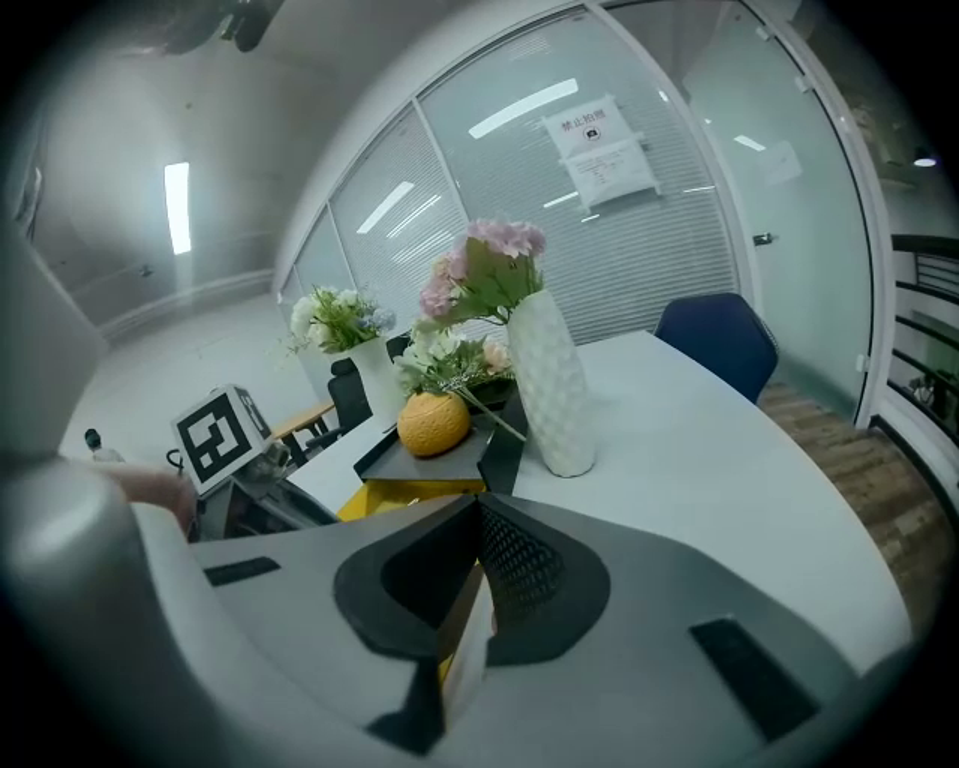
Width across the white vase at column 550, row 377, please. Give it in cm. 6.8 centimetres.
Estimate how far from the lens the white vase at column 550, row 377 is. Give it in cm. 20.6 centimetres.
